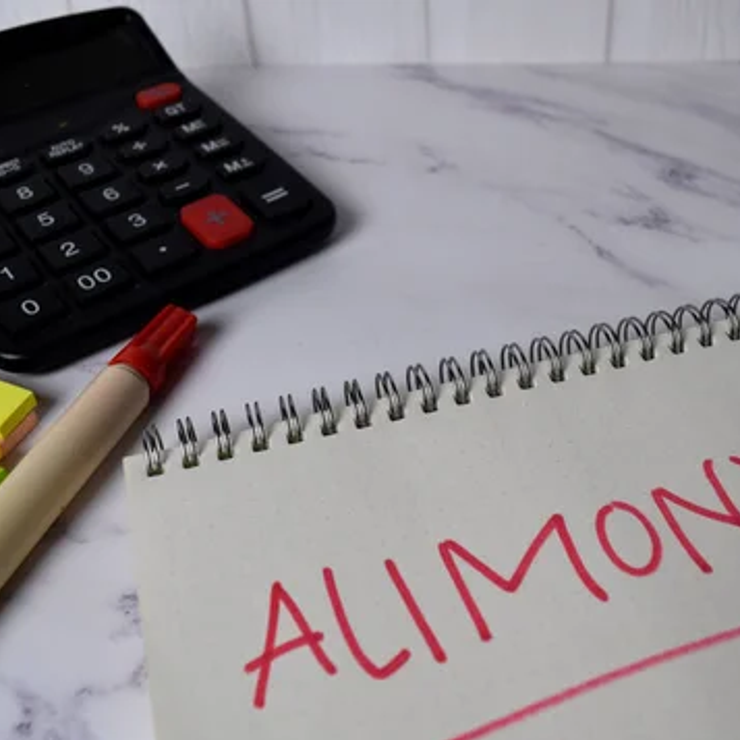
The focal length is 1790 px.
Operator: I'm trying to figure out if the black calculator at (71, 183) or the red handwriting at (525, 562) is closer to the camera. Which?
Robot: The red handwriting is the nearer one.
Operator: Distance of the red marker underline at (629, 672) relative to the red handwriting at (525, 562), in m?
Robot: About 0.036 m.
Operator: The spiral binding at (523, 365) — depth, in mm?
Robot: It's roughly 448 mm from the lens.
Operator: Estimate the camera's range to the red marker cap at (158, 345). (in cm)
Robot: It's about 46.4 cm away.
